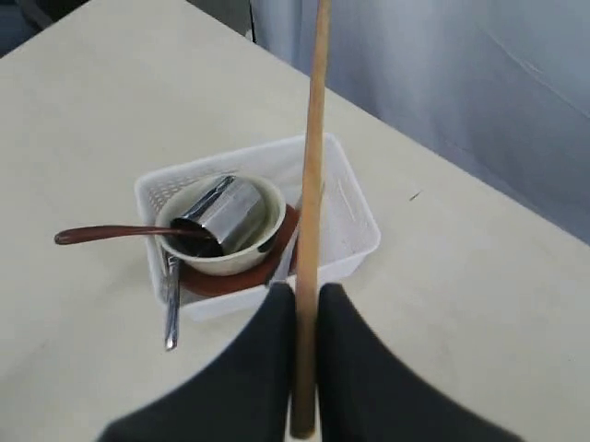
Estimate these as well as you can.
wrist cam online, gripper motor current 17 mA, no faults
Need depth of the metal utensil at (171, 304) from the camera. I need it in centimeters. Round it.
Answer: 40
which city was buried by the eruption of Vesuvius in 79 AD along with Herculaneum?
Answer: Pompeii was buried by that eruption.
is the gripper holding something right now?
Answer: yes, it is
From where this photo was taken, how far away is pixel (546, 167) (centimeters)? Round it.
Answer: 85
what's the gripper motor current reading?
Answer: 17 mA
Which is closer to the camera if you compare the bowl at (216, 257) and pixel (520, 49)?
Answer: bowl at (216, 257)
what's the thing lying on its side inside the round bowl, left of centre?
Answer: a shiny metal cup
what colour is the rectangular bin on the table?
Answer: white
